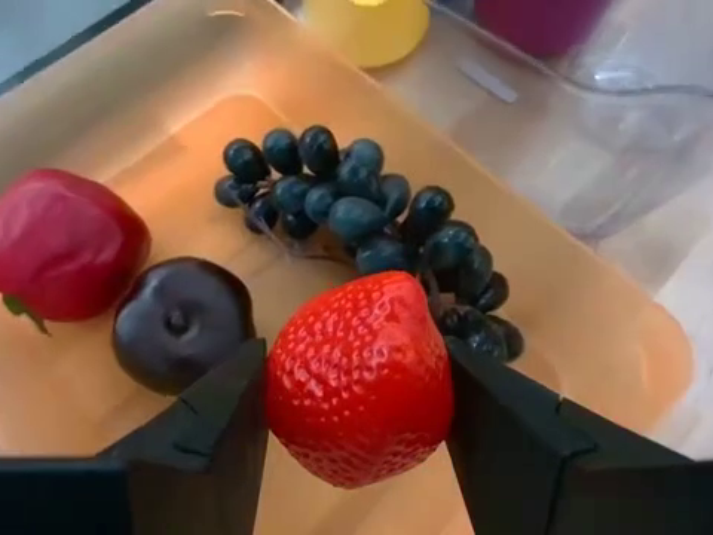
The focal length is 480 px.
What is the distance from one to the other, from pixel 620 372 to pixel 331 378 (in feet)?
0.474

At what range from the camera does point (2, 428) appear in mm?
164

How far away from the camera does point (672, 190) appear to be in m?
0.265

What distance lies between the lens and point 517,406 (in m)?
0.075

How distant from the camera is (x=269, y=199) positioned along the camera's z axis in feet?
0.724

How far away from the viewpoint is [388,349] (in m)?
0.078

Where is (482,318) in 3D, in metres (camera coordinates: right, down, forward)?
(0.048, 0.020, 0.193)

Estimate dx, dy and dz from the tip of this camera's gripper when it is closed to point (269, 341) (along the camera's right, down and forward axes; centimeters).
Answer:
(-4.0, 1.4, 10.9)

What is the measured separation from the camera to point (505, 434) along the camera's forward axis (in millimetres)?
76

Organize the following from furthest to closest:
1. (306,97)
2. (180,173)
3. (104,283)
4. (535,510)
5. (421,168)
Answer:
(180,173) → (306,97) → (421,168) → (104,283) → (535,510)

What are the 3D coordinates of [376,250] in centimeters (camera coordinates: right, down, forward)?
(0.7, -0.6, 18.3)

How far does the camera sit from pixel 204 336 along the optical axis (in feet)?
0.565

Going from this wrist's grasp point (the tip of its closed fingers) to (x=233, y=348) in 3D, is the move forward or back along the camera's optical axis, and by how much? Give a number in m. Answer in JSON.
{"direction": "forward", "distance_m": 0.069}

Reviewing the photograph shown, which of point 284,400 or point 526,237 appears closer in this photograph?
point 284,400

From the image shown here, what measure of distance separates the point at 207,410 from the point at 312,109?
8.94 inches

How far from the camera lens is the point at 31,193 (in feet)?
0.576

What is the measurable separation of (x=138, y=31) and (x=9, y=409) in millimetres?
175

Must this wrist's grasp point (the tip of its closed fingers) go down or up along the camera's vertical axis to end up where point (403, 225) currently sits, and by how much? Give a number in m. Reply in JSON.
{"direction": "up", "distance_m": 0.037}

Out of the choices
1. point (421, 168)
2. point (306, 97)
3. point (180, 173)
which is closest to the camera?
point (421, 168)

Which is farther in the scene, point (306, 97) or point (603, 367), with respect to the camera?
point (306, 97)

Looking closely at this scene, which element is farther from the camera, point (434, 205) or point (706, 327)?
point (706, 327)

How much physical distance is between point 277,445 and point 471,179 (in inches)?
5.32

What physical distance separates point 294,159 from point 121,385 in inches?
5.00

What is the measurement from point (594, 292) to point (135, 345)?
6.52 inches

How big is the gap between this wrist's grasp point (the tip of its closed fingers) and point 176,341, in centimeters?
8.8

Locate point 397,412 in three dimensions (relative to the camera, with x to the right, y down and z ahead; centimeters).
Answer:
(0.6, 2.4, 7.9)

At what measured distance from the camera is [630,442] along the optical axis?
0.065 metres
